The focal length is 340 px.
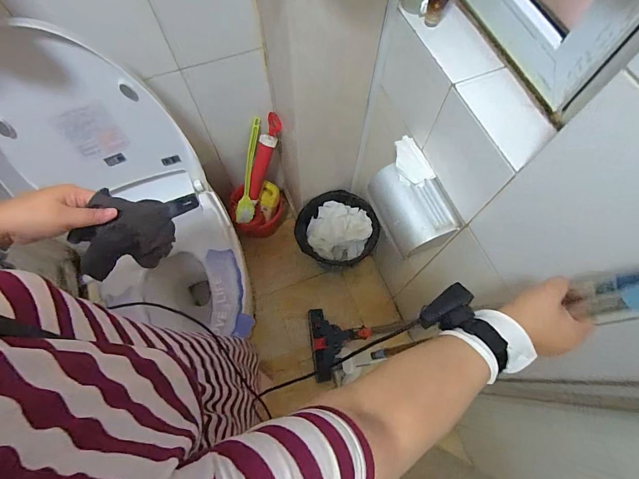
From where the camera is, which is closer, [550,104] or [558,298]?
[558,298]

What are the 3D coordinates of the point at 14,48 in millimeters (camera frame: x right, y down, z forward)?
(-551, -346, 614)

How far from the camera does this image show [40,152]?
79.7cm

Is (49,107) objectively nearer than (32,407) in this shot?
No

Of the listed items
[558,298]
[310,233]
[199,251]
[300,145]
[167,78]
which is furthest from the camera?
[310,233]

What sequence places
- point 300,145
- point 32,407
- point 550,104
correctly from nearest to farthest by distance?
point 32,407
point 550,104
point 300,145

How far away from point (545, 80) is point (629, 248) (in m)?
0.310

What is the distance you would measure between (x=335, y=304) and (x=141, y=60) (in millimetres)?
1035

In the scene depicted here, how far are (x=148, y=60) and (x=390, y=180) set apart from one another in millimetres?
697

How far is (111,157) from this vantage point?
2.900 ft

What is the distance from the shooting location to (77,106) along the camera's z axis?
749mm

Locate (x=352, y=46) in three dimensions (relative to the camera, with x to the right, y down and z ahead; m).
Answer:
(0.075, -0.435, 0.763)

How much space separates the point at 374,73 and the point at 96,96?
64.8 cm

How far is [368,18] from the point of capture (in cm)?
69.6

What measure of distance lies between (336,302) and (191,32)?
40.34 inches

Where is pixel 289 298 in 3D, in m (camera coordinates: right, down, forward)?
(-0.125, 0.252, 1.434)

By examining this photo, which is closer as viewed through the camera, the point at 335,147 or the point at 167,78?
the point at 167,78

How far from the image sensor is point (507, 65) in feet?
2.062

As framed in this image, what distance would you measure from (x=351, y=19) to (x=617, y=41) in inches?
17.74

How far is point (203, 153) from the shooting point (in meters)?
1.241

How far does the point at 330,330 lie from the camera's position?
1332 millimetres

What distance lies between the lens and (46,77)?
0.664 metres

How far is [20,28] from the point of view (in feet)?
1.950
